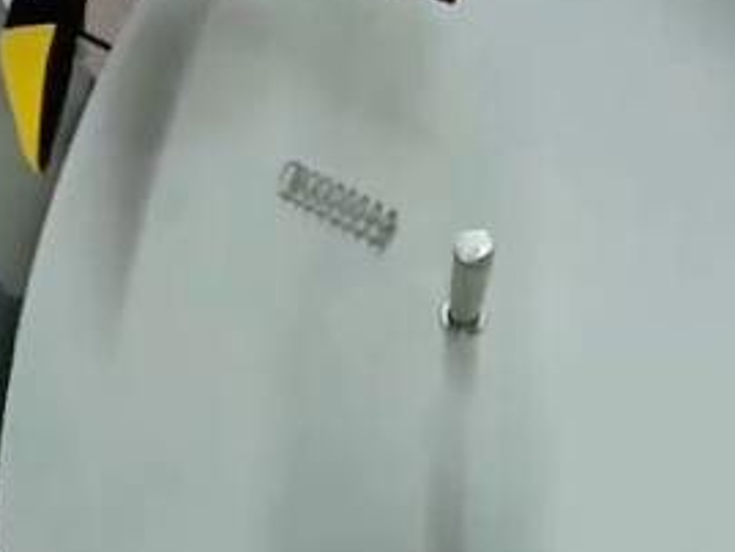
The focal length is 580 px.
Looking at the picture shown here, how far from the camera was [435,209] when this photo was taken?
0.757ft

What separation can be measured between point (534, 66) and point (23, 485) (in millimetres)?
295

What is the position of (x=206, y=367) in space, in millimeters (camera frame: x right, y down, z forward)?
(-61, 33, 211)

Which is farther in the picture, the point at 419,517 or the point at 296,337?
the point at 296,337

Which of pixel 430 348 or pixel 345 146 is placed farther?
pixel 345 146

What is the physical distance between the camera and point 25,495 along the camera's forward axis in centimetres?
19.5

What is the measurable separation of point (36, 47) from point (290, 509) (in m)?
0.18

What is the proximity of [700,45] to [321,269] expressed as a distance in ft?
0.79

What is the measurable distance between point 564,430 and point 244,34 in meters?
0.25

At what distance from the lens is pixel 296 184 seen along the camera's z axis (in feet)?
0.79

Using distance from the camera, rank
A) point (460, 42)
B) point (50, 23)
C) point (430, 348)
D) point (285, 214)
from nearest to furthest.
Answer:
point (50, 23) → point (430, 348) → point (285, 214) → point (460, 42)

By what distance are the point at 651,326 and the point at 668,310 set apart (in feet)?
0.04

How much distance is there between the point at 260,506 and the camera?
0.19 m

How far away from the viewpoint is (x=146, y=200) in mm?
247

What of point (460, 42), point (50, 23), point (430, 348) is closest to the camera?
point (50, 23)

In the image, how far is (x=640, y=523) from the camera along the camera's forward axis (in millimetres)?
171

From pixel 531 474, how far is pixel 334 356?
3.20 inches

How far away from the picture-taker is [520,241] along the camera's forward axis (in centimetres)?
22.1

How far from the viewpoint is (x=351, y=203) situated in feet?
0.77

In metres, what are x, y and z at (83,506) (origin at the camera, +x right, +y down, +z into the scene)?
(-0.112, 0.083, 0.192)

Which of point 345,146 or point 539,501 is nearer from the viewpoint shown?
point 539,501

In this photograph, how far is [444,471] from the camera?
0.612 feet

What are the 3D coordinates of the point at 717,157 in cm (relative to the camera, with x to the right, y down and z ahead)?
(16.1, -6.2, 23.4)
